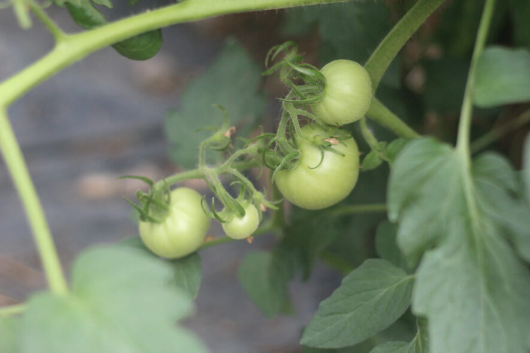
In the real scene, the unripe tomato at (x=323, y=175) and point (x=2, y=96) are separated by 142 millimetres, point to point.
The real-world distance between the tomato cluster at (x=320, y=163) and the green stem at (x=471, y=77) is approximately 82 millimetres.
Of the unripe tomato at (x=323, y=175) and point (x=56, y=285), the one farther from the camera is the unripe tomato at (x=323, y=175).
